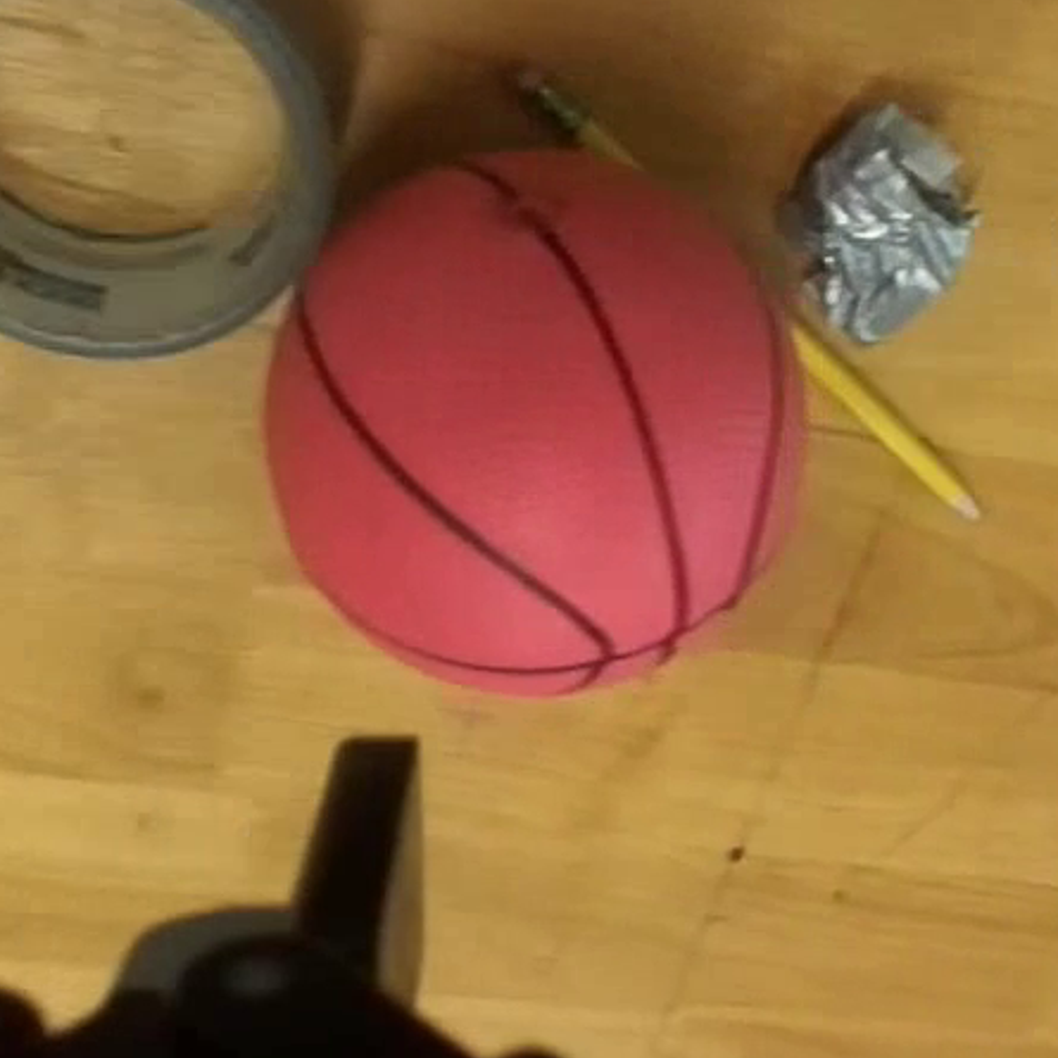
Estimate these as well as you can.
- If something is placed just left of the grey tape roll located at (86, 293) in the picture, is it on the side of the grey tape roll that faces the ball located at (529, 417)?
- no
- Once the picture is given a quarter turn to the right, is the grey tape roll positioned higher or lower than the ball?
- higher
